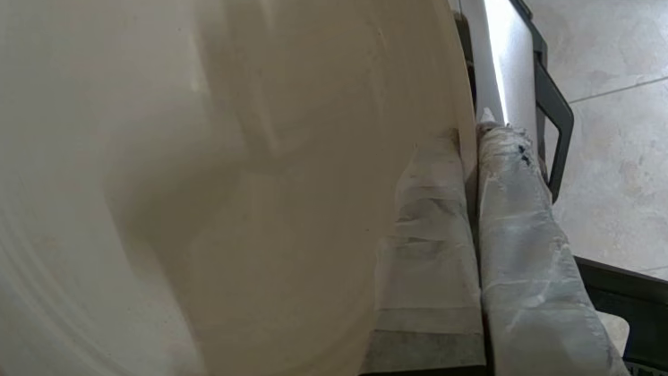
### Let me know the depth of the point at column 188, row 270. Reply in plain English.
Its depth is about 0.216 metres.

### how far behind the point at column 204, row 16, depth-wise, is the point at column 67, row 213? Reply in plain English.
By about 0.034 metres.

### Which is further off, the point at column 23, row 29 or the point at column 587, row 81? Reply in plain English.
That's the point at column 587, row 81.

